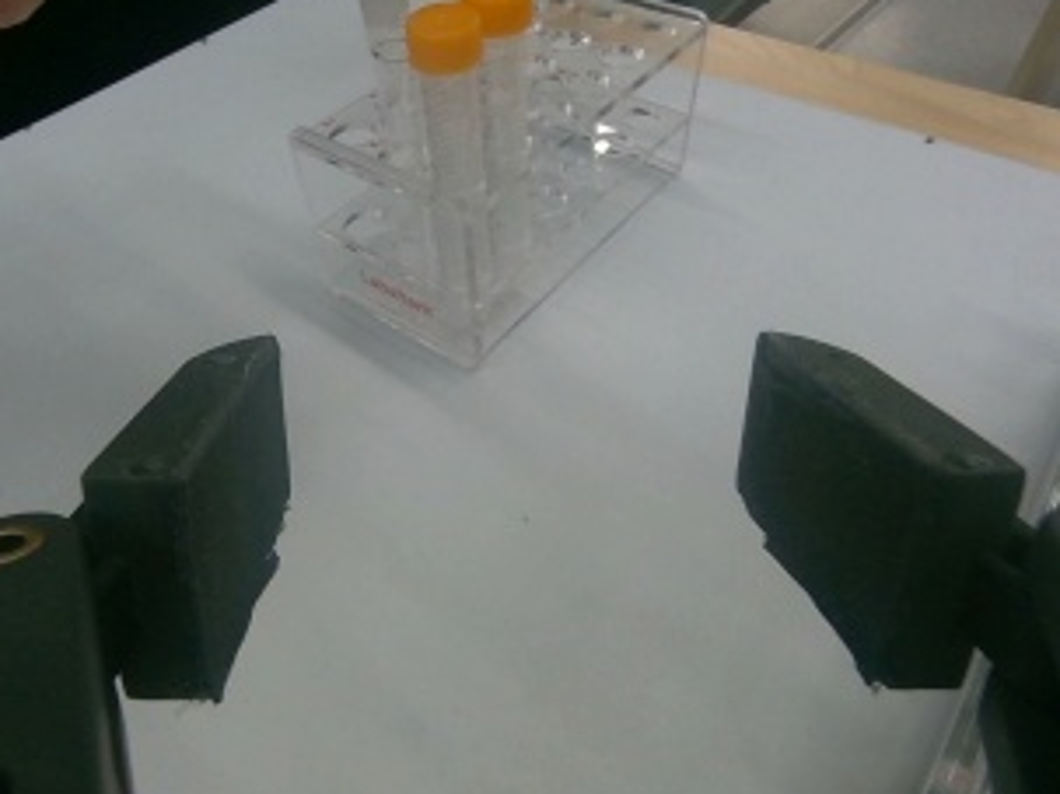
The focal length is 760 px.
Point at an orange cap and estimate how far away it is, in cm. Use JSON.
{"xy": [442, 26], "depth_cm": 20.2}
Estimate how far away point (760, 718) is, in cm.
19.8
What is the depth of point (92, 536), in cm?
7.1
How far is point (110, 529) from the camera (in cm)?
7.1
